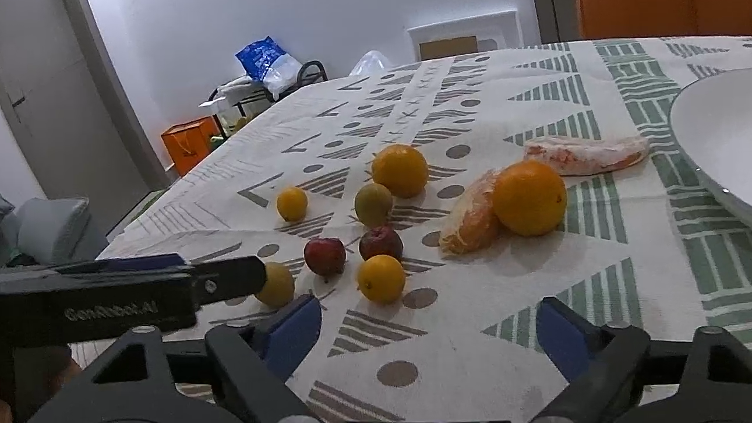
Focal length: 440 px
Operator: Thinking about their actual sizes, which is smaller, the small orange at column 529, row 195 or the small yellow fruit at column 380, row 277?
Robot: The small yellow fruit
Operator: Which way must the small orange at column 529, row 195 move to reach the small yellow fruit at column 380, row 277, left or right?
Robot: Left
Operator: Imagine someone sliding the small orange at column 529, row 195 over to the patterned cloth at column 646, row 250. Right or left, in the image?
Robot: Right
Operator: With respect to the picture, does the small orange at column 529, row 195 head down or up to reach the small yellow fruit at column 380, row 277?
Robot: Down
